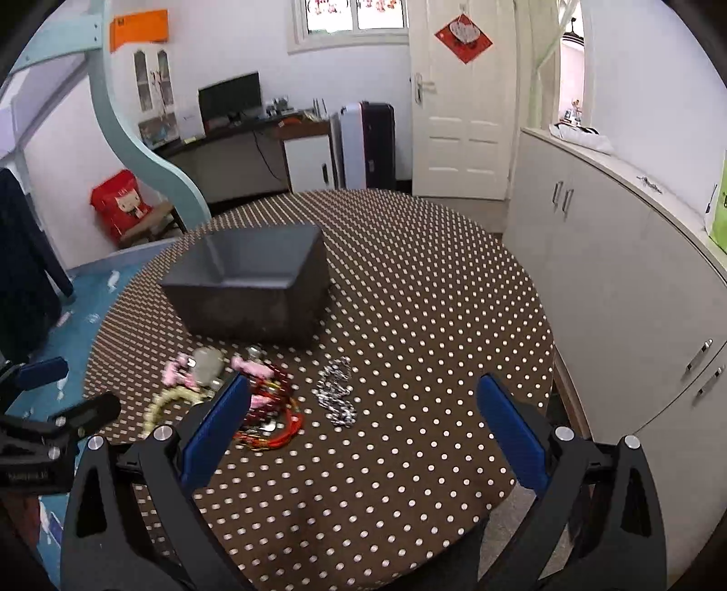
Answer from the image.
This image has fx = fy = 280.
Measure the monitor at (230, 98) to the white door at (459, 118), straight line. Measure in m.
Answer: 1.736m
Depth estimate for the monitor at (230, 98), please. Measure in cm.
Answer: 154.4cm
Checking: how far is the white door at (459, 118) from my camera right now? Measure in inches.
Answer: 66.9in
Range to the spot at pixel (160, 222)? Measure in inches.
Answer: 55.6in
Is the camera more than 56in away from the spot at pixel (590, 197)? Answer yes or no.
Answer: No
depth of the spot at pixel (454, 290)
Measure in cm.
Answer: 27.9cm
